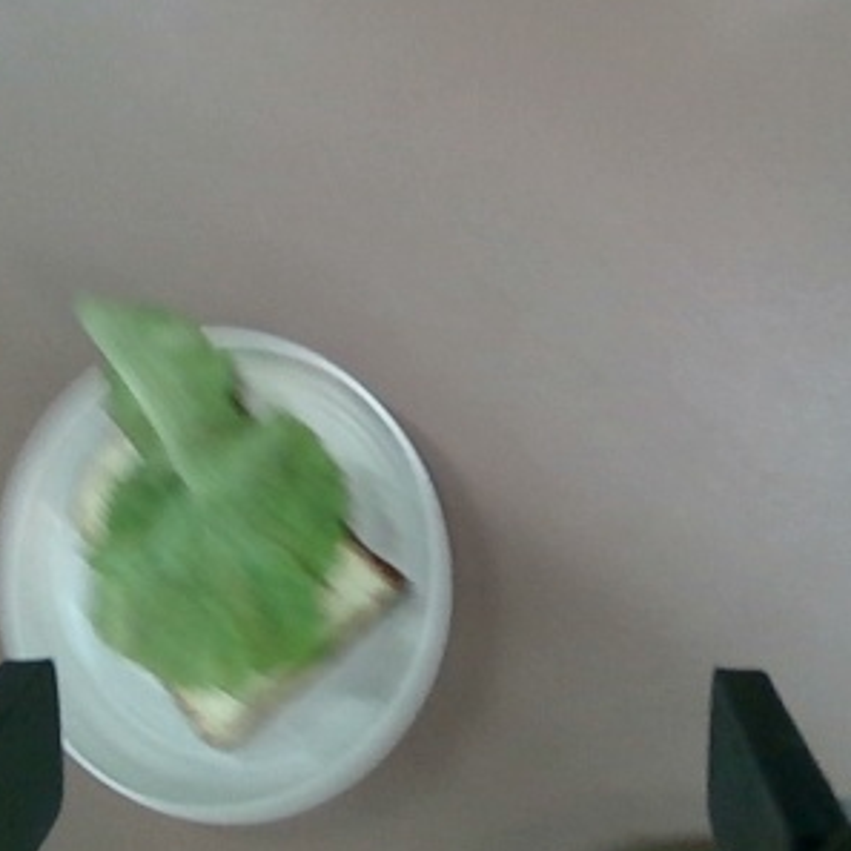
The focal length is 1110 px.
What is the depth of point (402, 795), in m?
0.460
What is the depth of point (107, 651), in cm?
48.3
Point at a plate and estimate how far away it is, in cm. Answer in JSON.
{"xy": [351, 717], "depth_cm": 45.7}
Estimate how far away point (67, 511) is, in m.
0.493
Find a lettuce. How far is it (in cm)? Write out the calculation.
Pixel: (216, 545)
Edges: (209, 343), (223, 687)
Apparent size = sqrt((223 - 209)^2 + (687 - 343)^2) = 344 px
True size: about 14.5 cm
Distance from the camera = focal length * true size / apparent size = 1110 * 14.5 / 344 = 46.8 cm
